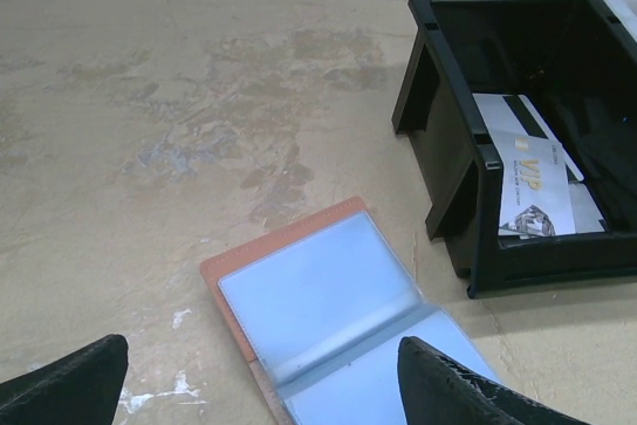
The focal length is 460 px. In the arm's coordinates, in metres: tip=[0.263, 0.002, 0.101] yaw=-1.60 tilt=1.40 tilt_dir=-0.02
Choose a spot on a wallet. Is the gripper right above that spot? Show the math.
Wallet: pixel (320, 302)
Spot straight below the gripper: (270, 418)
Error right in the image: about 0.025 m
Error up in the image: about 0.055 m
Image right, in the arm's axes = (cos(yaw), sin(yaw)) = (cos(-1.60), sin(-1.60)) = (-0.029, -1.000)
Image up, in the arm's axes = (-sin(yaw), cos(yaw)) = (1.000, -0.029)
Move = error right * image right + error up * image up = 0.025 * (-0.029, -1.000) + 0.055 * (1.000, -0.029) = (0.054, -0.027) m
Goal = tip + move = (0.263, 0.002) + (0.054, -0.027) = (0.317, -0.025) m
Distance to move = sqrt(0.054^2 + (-0.027)^2) = 0.060 m
Lined up (within 0.02 m)? 0.060 >= 0.02, so no
